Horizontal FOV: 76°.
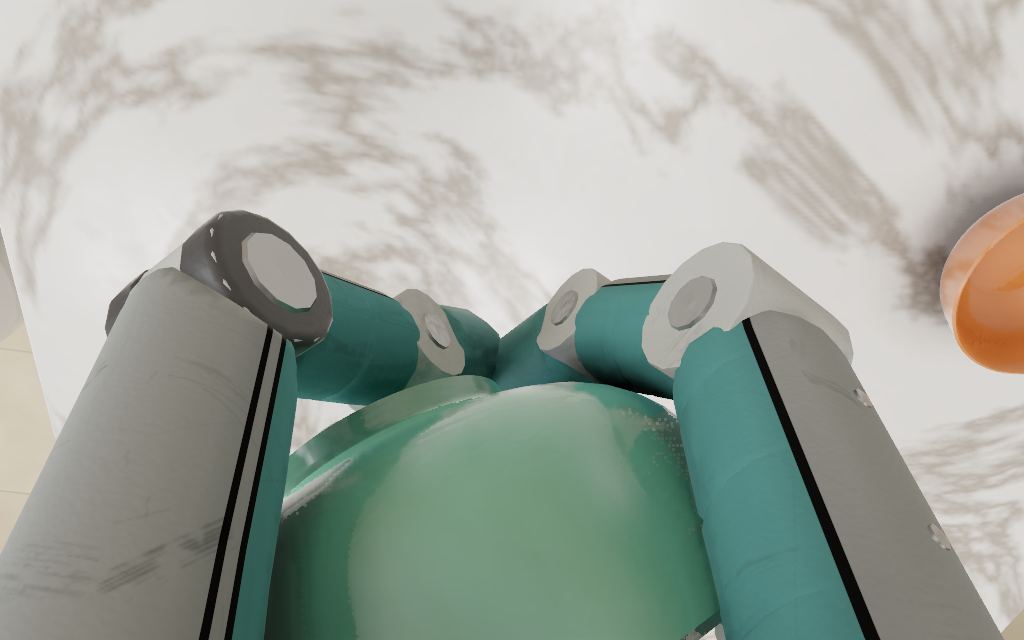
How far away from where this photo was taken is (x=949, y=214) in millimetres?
399

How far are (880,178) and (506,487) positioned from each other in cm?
40.7

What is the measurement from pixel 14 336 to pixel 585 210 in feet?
4.831

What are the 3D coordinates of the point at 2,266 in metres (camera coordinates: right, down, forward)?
(-0.791, -0.083, 1.009)

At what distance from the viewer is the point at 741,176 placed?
38.7 centimetres

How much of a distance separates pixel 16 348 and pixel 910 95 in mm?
1654

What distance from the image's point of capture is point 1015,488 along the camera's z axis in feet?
1.717

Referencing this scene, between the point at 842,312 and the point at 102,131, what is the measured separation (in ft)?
1.548

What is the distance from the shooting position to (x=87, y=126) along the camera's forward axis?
37.0cm

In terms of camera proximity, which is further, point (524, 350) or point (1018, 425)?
point (1018, 425)

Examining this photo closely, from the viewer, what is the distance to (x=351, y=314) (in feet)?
0.275

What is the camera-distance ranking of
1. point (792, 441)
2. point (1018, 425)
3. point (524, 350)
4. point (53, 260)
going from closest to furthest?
1. point (792, 441)
2. point (524, 350)
3. point (53, 260)
4. point (1018, 425)

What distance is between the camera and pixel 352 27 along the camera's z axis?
1.127 ft

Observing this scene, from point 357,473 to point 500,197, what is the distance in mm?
340

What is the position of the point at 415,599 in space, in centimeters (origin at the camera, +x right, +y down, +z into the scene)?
(-0.8, 2.3, 5.4)

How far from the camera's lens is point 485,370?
11.7cm

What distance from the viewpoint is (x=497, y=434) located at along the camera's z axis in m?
0.066

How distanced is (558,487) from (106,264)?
1.463ft

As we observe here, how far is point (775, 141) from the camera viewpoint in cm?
37.6

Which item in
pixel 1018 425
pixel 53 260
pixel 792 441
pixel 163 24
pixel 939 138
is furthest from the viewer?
pixel 1018 425

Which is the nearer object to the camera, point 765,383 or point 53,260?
point 765,383

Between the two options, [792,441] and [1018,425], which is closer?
[792,441]

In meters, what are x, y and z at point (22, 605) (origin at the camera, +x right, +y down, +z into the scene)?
(-0.031, 0.018, 0.041)
